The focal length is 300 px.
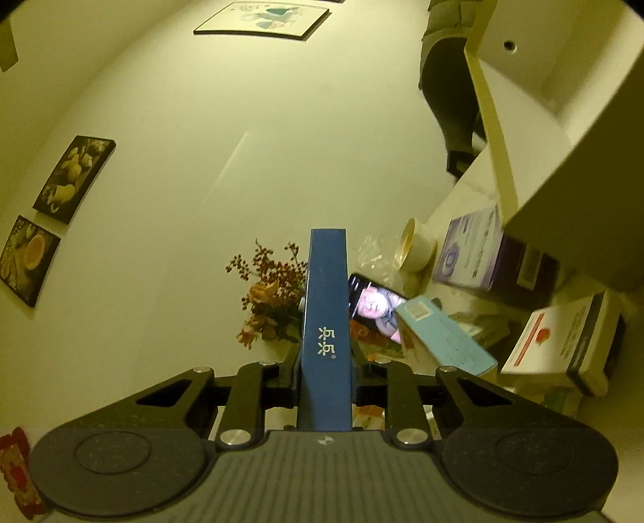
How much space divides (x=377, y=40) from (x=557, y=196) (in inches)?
67.87

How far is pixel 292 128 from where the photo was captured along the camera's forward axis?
3.287 feet

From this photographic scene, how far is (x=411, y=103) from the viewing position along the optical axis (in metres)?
1.097

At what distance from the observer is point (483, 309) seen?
1.052 feet

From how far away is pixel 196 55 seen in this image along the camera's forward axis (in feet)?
3.698

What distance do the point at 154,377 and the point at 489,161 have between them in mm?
967

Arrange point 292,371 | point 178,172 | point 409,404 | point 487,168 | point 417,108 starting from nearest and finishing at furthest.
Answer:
point 409,404, point 292,371, point 487,168, point 178,172, point 417,108

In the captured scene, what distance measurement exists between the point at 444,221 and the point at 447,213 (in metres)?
0.018

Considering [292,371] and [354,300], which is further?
[354,300]

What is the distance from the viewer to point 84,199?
891 millimetres

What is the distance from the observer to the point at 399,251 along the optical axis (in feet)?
2.140

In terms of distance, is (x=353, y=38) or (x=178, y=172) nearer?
(x=178, y=172)

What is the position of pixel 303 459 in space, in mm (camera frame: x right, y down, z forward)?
(-4, 35, 52)

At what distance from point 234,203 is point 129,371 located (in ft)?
2.052

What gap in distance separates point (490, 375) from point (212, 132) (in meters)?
1.142

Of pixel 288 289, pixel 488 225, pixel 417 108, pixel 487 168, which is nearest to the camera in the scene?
pixel 488 225

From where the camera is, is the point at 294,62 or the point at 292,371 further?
the point at 294,62

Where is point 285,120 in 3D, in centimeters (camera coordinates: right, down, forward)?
(-15.1, -60.0, 101.2)

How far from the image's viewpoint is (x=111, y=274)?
82.7cm

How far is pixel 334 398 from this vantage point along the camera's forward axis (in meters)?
0.102

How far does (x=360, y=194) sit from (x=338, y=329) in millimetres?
877

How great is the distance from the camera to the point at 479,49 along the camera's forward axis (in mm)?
233

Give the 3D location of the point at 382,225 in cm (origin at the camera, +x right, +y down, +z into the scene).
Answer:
(17.8, -16.9, 91.9)
